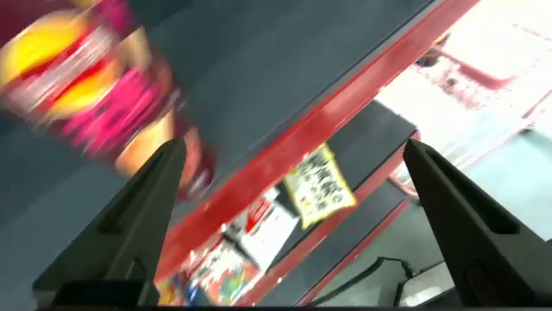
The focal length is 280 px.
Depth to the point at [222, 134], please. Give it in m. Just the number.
0.295
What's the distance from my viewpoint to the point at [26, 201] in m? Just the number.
0.322
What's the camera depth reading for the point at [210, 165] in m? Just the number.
0.266
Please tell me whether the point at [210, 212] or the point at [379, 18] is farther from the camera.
point at [379, 18]
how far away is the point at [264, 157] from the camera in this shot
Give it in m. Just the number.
0.275
